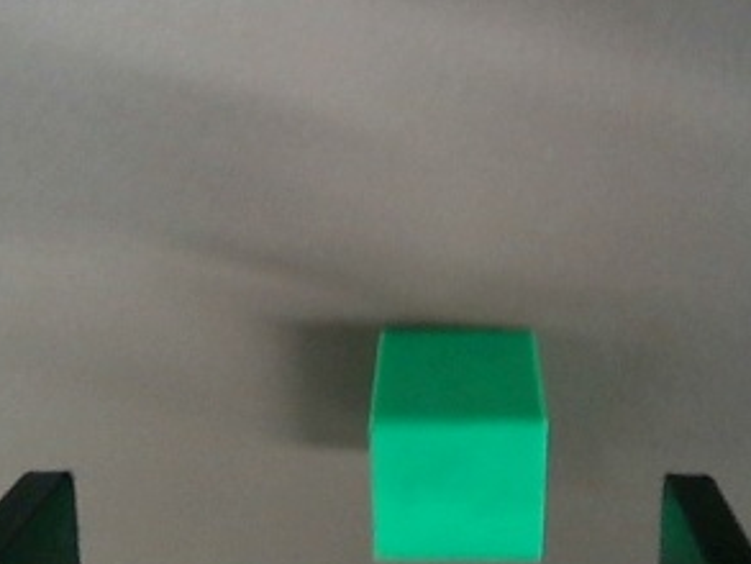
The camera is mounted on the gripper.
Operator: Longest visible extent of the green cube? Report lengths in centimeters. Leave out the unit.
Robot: 4.7
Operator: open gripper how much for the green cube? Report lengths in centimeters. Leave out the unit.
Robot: 3.2
